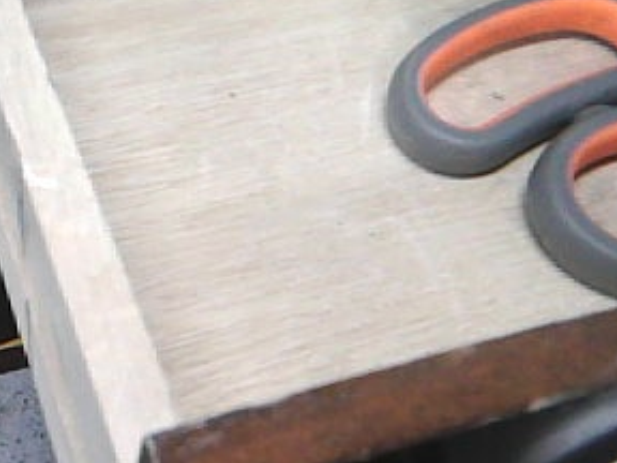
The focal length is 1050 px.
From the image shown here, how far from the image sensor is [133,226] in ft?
0.718

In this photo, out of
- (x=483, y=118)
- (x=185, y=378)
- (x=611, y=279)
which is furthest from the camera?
(x=483, y=118)

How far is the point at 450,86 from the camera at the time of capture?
263 mm

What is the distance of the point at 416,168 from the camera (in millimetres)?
244

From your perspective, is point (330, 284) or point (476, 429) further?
point (330, 284)

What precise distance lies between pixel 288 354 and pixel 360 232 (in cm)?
3.5

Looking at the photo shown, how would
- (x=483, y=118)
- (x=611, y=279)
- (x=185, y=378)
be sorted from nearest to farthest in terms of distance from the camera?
(x=185, y=378) → (x=611, y=279) → (x=483, y=118)

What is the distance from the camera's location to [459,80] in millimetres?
265

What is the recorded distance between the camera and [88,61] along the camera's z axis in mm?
245

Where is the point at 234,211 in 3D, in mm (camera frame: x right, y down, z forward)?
(-16, -4, 227)

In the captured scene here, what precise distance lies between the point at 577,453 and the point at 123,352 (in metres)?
0.057

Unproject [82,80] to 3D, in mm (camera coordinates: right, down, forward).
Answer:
(-52, -35, 241)

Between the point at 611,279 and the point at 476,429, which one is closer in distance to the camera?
the point at 476,429

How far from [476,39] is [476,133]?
3.4cm

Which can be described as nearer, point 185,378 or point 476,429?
point 476,429

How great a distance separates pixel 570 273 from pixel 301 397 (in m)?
0.133

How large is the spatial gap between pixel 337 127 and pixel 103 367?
0.431ft

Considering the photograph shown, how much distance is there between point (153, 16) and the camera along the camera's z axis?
259mm

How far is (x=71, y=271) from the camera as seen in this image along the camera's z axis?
0.135 meters

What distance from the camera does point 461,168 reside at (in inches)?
9.52

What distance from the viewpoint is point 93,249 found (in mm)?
138

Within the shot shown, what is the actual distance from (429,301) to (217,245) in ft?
0.147

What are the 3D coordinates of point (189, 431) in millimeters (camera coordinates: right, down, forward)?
(-12, 20, 106)
